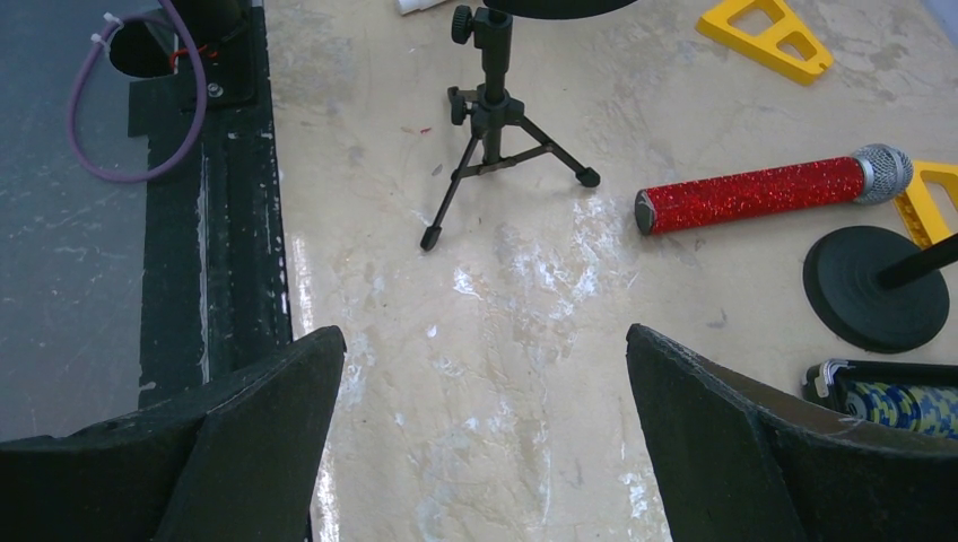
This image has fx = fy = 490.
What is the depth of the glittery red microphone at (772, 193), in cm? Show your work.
Actual size ≈ 22.7 cm
Endpoints: (638, 221), (911, 166)
Apparent size = √((911 - 638)² + (221 - 166)²) = 278 px
Depth = focal length × actual size / apparent size = 490 × 22.7 / 278 = 40.0 cm
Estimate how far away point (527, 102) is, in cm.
47.4
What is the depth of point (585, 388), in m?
0.37
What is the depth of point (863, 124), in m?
0.47
